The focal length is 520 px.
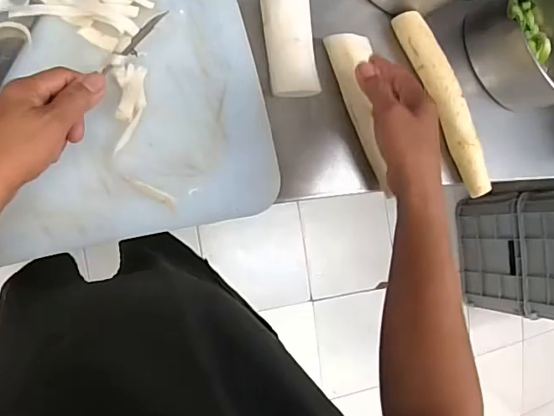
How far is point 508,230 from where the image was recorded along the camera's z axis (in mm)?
1429

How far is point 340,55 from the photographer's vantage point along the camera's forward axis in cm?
54.4

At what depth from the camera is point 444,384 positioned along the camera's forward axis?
1.242ft

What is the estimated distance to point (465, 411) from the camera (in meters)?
0.377

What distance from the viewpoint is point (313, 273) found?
4.660 feet

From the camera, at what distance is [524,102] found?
686 mm

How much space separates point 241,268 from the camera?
55.45 inches

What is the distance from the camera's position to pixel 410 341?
1.290 ft
